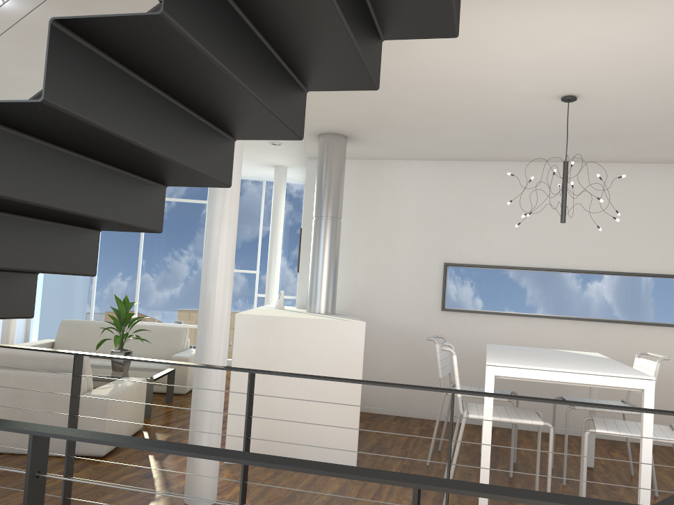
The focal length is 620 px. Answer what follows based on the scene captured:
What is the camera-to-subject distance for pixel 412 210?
5.33m

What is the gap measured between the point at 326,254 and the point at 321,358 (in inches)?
48.0

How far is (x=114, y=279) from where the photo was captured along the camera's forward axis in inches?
310

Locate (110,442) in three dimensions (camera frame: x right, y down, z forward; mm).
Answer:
(-390, 327, 1057)

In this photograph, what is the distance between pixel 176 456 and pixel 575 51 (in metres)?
3.00

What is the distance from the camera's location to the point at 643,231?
4879 mm

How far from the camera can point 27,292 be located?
2217 millimetres

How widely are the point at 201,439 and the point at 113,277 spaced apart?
5.61 m

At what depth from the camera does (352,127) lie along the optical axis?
446 centimetres

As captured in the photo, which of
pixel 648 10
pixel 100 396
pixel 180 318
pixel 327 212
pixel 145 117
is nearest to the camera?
pixel 145 117

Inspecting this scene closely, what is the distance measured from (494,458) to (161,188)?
2.90 m

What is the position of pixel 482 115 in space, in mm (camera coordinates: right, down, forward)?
(935, -878, 3978)

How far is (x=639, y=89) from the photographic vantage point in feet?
10.9

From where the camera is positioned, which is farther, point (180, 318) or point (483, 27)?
point (180, 318)

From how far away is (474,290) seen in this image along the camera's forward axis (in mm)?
5237

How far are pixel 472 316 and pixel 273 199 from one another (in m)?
2.85

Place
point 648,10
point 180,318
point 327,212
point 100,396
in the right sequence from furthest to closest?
point 180,318 > point 327,212 > point 100,396 > point 648,10

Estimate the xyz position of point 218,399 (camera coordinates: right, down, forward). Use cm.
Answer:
(-54, 67, 281)

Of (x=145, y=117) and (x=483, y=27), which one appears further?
(x=483, y=27)

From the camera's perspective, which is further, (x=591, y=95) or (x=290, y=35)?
(x=591, y=95)

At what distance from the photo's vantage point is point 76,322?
6139 mm

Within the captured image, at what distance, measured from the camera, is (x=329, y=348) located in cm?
353

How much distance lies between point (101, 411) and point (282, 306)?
6.13 feet
